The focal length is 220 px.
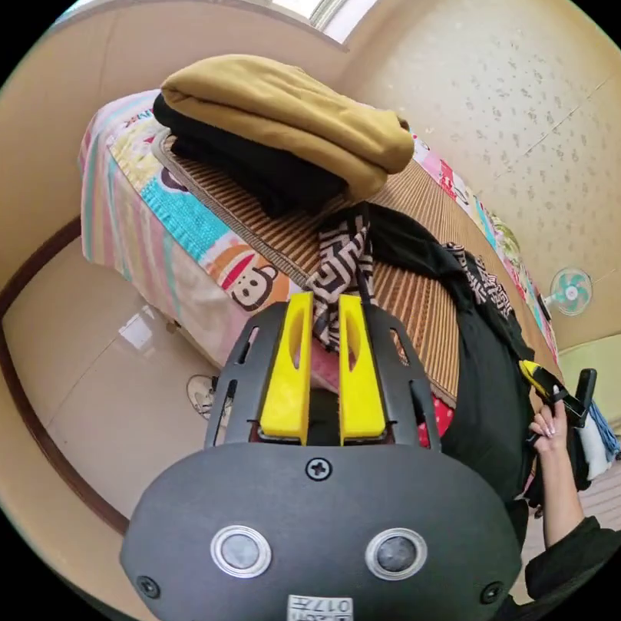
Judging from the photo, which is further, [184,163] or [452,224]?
[452,224]

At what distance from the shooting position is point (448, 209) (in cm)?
66.5

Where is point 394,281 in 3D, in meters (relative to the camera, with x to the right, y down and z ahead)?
(0.125, -0.043, 0.308)

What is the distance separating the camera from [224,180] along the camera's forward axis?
24.9 centimetres

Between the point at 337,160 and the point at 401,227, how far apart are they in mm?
243

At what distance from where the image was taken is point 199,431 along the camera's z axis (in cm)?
66.8

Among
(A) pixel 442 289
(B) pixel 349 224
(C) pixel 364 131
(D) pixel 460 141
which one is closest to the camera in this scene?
(C) pixel 364 131

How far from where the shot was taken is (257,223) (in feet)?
0.806

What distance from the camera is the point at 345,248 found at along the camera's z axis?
0.777ft

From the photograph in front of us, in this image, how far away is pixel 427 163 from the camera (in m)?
0.884

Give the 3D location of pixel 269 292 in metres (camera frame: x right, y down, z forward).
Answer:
(-0.044, -0.019, 0.229)

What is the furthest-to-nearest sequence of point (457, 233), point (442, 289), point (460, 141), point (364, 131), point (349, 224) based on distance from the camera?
1. point (460, 141)
2. point (457, 233)
3. point (442, 289)
4. point (349, 224)
5. point (364, 131)

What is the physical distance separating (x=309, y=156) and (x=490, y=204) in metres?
1.963

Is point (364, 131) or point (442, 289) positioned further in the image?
point (442, 289)

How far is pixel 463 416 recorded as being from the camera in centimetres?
25.1

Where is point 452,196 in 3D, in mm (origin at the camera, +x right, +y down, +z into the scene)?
(683, -556, 820)

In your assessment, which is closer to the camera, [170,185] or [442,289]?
[170,185]

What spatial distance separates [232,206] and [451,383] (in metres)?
0.390

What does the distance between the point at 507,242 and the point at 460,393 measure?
1.535 m

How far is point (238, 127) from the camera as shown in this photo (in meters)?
0.169

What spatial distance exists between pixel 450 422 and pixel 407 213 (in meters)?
0.446

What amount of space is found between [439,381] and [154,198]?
0.448m

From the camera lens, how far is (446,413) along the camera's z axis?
0.826 feet
